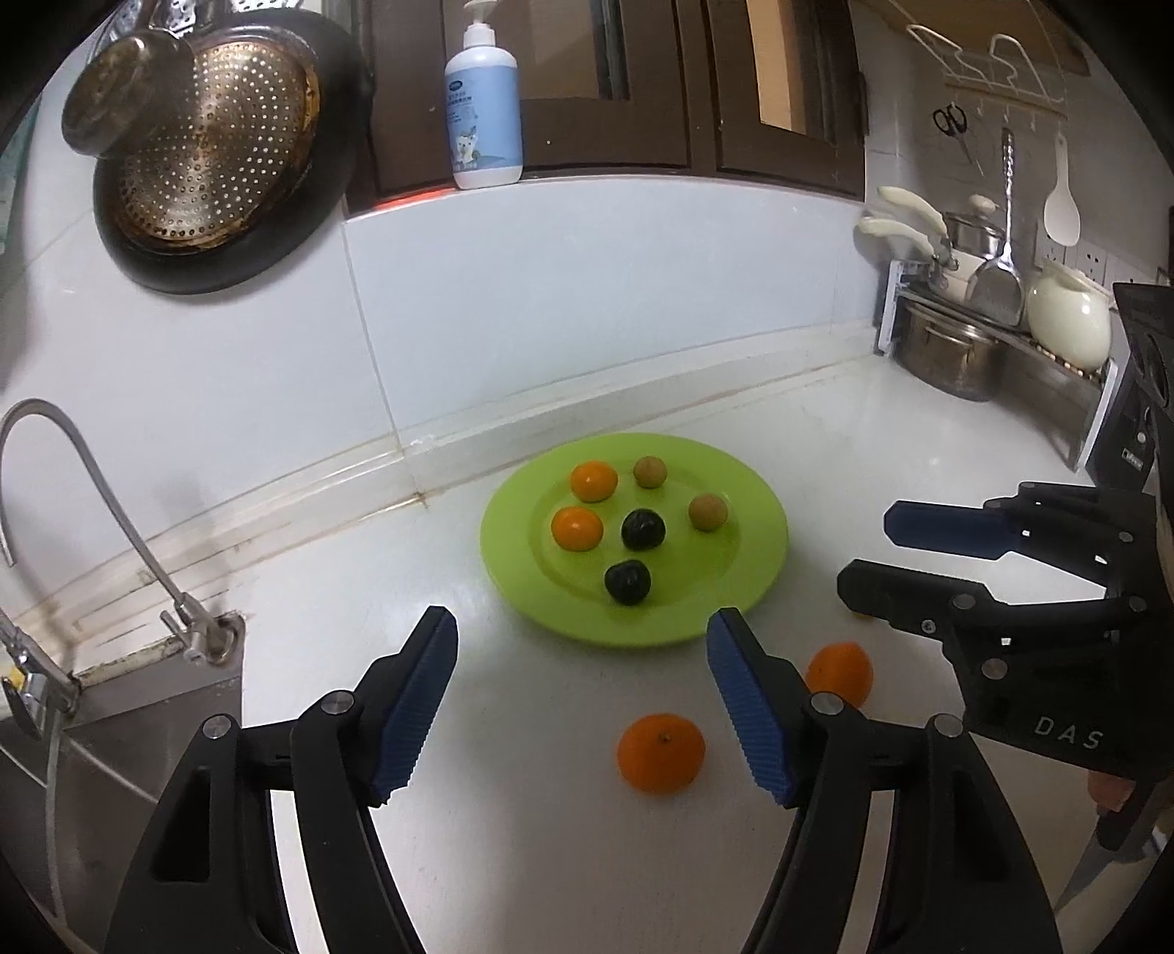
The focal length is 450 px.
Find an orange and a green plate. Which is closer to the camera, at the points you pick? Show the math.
Orange: pixel (661, 754), depth: about 17.5 cm
Green plate: pixel (756, 542), depth: about 29.6 cm
Depths: 17.5 < 29.6
Answer: orange
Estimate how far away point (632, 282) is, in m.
0.388
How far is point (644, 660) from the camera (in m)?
0.250
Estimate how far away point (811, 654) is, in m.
0.237
